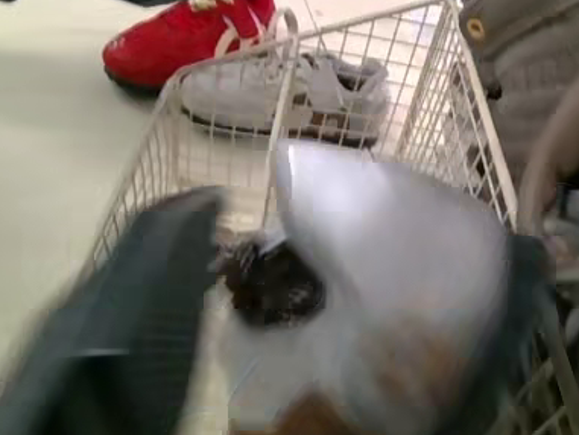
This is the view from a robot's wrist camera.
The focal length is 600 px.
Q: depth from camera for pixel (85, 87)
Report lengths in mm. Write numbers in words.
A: Four hundred seventy-seven millimetres
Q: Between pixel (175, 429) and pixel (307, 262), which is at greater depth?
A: Pixel (307, 262)
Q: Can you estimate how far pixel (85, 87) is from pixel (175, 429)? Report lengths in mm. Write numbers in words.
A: Four hundred forty-three millimetres
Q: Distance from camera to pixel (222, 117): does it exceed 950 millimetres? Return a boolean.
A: False
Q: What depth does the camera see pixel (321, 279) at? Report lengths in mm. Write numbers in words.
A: One hundred twelve millimetres
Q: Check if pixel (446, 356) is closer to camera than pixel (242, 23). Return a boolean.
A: True
